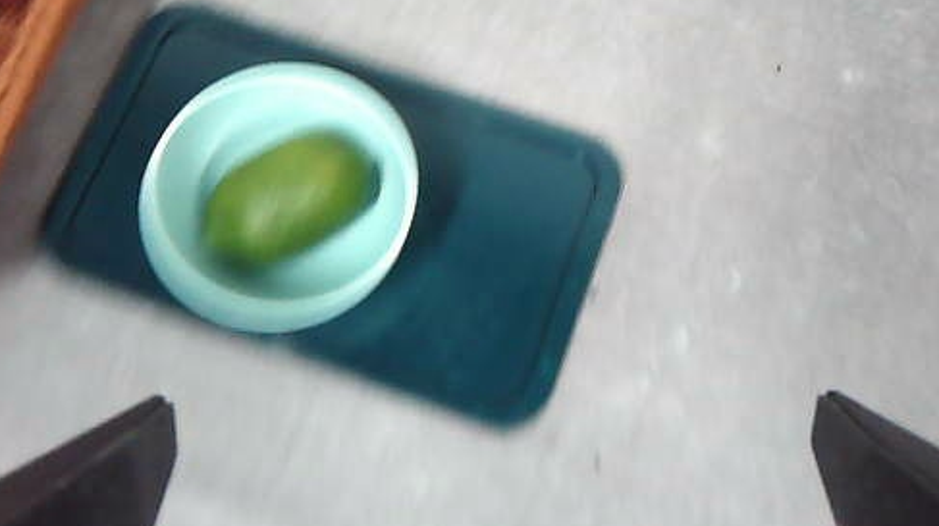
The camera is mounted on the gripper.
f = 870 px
distance from camera to the dark tray at 467,326 (millimeters)? 439
gripper pushed 430 millimeters where it points... still short of the bowl at 243,114? True or false? False
Is the dark tray at 467,326 positioned to the left or right of the gripper in this frame? left
For the next grasp on the bowl at 243,114, shift left or shift right? left
